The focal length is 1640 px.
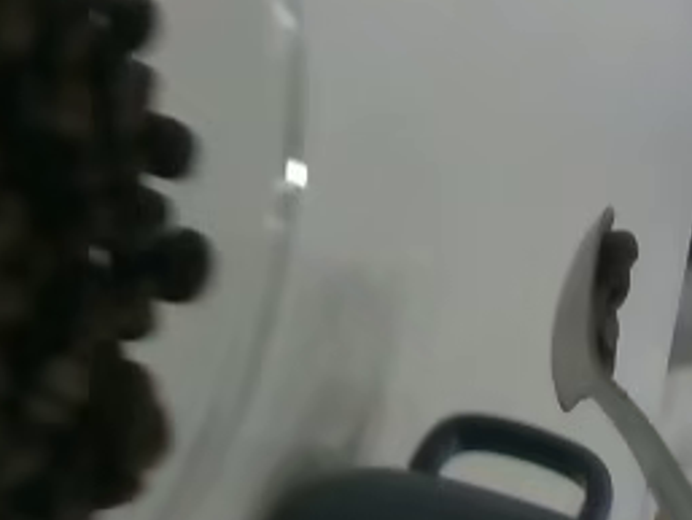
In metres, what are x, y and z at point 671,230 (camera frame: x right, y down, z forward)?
(0.174, -0.015, 0.895)

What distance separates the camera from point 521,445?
48.0cm

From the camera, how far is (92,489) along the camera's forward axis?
0.17 m

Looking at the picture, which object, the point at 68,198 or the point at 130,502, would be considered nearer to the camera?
the point at 68,198

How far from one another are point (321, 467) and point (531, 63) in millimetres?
198

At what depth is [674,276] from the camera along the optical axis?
0.93 metres

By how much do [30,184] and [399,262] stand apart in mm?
348

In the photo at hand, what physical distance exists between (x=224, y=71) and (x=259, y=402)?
9.0 centimetres

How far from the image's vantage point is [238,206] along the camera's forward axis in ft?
1.26

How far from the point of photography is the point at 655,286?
2.899 ft

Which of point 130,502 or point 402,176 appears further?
point 402,176

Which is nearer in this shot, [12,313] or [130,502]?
[12,313]

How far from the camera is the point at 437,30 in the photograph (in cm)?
49.7

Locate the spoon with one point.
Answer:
[644, 451]

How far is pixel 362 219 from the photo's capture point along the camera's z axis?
0.46m

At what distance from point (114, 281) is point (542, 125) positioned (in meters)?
0.47

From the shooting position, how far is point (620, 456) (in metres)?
0.87

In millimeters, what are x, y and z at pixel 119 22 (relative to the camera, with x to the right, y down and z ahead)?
(-22, -23, 163)
